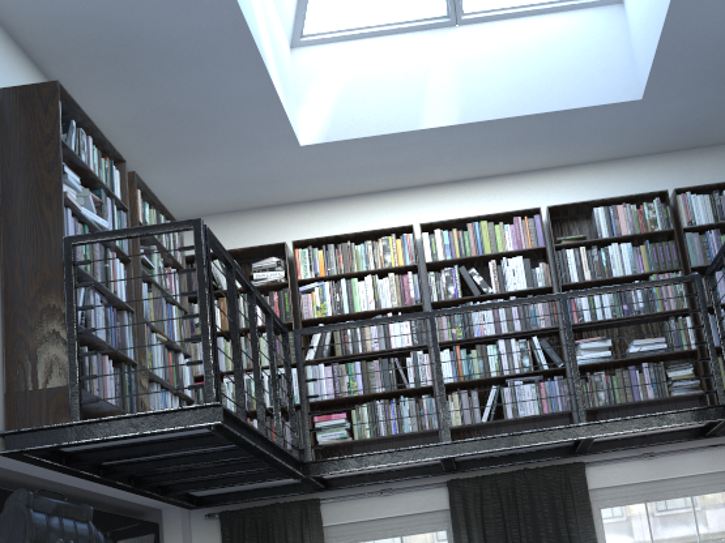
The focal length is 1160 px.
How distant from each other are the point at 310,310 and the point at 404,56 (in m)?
1.84

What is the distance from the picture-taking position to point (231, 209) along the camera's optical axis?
27.9 feet

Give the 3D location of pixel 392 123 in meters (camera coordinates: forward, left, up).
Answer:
(7.49, -0.20, 0.96)

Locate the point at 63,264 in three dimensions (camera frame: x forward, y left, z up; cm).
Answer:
(527, 132, 3)

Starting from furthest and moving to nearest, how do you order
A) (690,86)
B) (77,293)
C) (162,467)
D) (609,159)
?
(609,159), (690,86), (162,467), (77,293)

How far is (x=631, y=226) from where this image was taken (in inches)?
312

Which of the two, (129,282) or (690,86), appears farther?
(690,86)

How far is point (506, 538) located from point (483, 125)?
2728mm

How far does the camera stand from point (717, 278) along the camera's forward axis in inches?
306

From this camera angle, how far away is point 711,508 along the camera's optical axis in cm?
775

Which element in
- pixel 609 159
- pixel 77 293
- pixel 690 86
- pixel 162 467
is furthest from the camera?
pixel 609 159

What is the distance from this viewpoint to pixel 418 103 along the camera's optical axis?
24.6ft

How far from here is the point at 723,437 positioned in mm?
7727

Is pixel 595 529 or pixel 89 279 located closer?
pixel 89 279

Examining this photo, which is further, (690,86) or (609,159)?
(609,159)

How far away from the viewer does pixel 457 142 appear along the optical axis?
774 cm

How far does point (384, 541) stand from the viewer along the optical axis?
7942 millimetres

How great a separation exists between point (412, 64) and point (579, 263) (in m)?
1.78

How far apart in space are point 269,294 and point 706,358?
9.81 feet

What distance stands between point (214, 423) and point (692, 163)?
15.6ft

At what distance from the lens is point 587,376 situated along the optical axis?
772 centimetres

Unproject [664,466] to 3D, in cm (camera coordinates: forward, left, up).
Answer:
(772, -205, -133)

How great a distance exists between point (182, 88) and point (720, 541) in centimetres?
459
